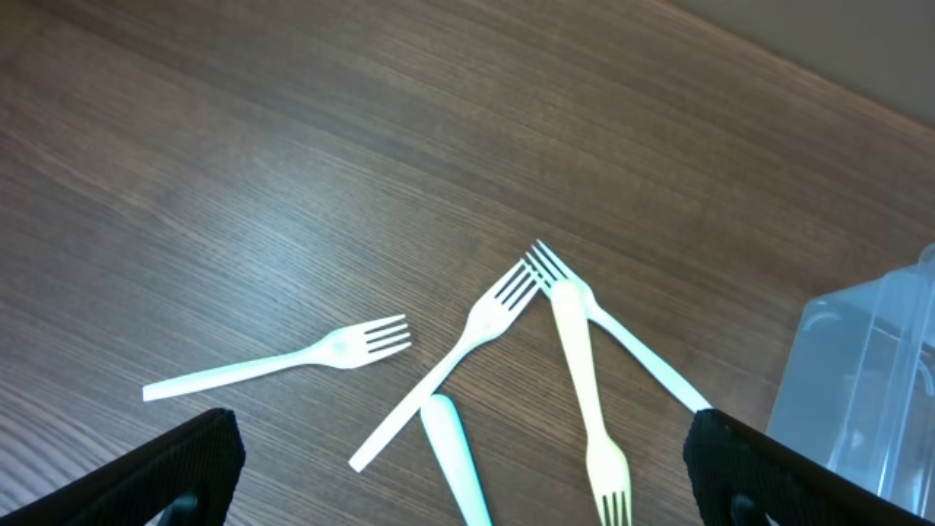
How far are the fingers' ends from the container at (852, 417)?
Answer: Approximately 10.9 inches.
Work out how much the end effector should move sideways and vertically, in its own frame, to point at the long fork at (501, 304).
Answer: To center the long fork at (501, 304) on the tool axis, the gripper moves 0.9 inches right and 3.8 inches down.
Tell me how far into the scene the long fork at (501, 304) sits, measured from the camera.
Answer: About 12.8 inches.
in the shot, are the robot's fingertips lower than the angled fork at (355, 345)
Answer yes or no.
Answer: Yes.
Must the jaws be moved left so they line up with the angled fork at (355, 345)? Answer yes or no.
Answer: yes
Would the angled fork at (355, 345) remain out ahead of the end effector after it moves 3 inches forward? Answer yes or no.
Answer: yes
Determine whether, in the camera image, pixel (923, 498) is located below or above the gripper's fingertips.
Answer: Pixel (923, 498) appears below the gripper's fingertips in the camera image.
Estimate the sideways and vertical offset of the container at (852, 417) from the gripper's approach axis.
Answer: To line the gripper up with the container at (852, 417) in its own frame, it should move 8.5 inches right and 4.7 inches down.
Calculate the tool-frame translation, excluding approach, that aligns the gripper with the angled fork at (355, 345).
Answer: Move the gripper 2.9 inches left and 4.4 inches down.
